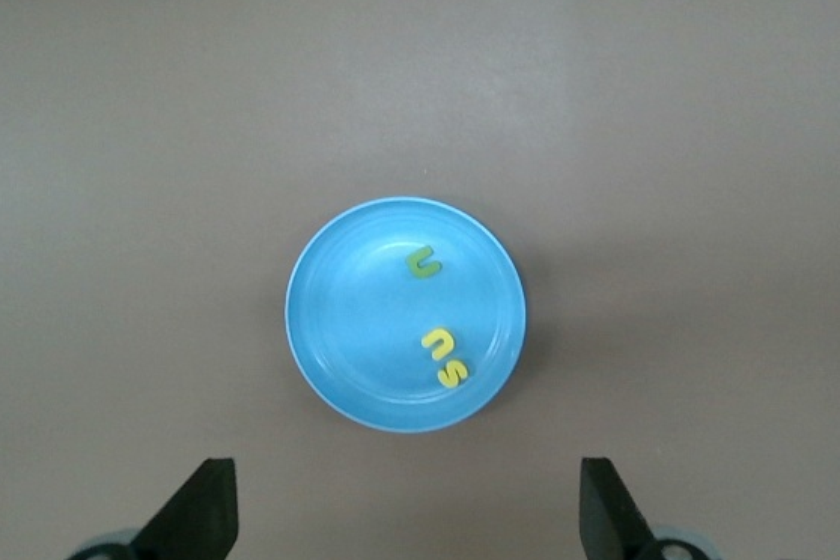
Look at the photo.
Q1. How far to the left or right of where the gripper is pointing is the blue plate located at 407,303?
A1. 24 millimeters left

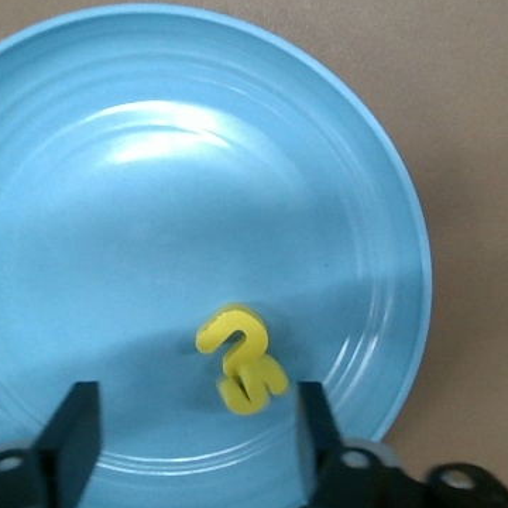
Q2. How far to the left or right of where the gripper is pointing is the blue plate located at 137,167?
A2. 25 millimeters left

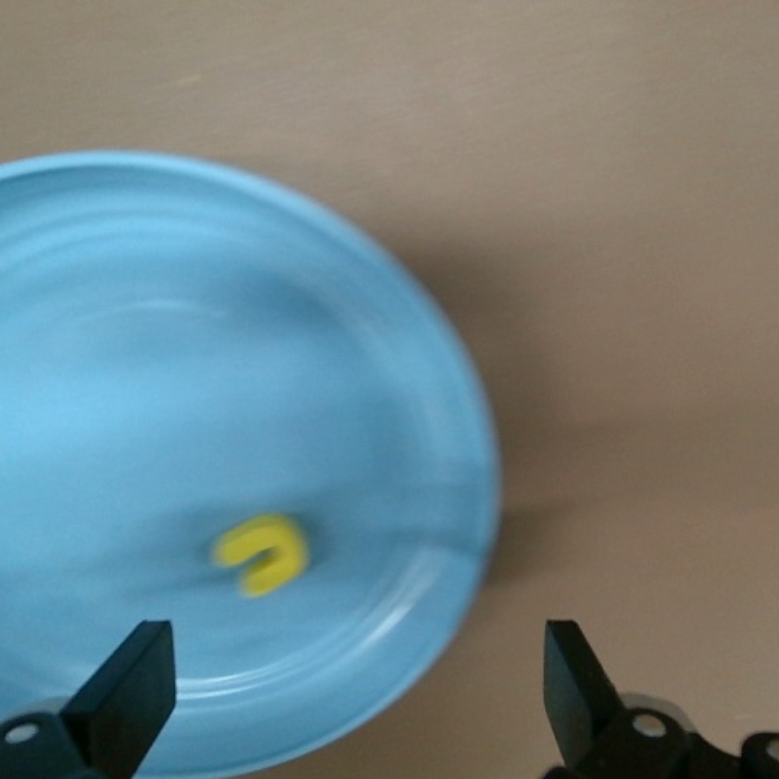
Q3. How far to the left or right of where the gripper is pointing is the blue plate located at 142,352?
A3. 66 millimeters left

